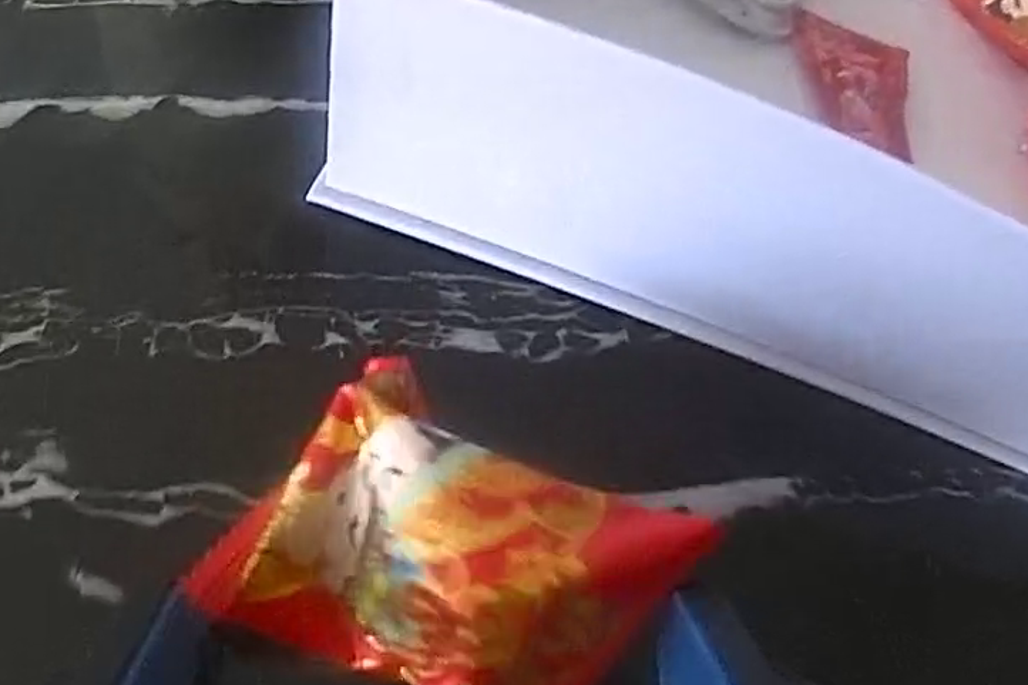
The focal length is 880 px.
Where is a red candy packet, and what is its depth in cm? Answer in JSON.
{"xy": [416, 557], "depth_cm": 11.0}
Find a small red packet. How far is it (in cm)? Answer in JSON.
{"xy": [859, 81], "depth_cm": 20.2}
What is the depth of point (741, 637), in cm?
9.8
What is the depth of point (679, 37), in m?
0.216
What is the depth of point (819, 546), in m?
0.151
